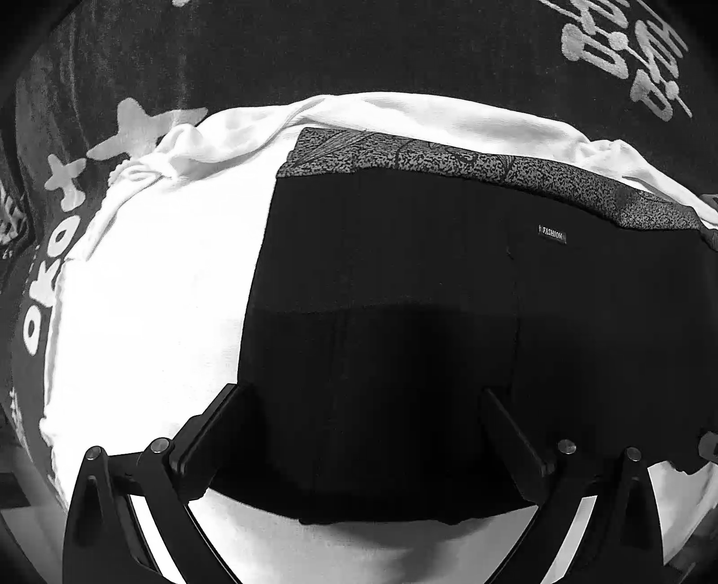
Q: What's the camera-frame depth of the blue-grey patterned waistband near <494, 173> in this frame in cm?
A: Estimated at 12.5 centimeters.
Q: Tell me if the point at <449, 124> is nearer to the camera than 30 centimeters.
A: yes
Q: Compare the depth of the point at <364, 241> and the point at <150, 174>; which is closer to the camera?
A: That would be the point at <364, 241>.
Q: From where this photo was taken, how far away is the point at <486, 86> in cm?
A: The depth is 13.1 centimeters.
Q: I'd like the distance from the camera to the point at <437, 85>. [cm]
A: About 13.8 centimeters.
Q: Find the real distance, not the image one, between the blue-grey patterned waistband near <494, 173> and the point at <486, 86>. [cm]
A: Roughly 8.1 centimeters.
